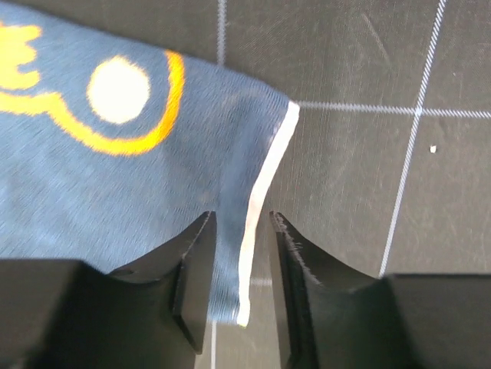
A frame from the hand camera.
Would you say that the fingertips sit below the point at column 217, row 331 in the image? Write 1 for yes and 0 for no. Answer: 0
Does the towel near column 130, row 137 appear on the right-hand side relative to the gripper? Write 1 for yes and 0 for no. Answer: 0
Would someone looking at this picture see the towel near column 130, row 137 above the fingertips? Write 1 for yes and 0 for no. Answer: 1
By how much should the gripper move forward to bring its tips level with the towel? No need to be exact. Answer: Approx. 3 centimetres
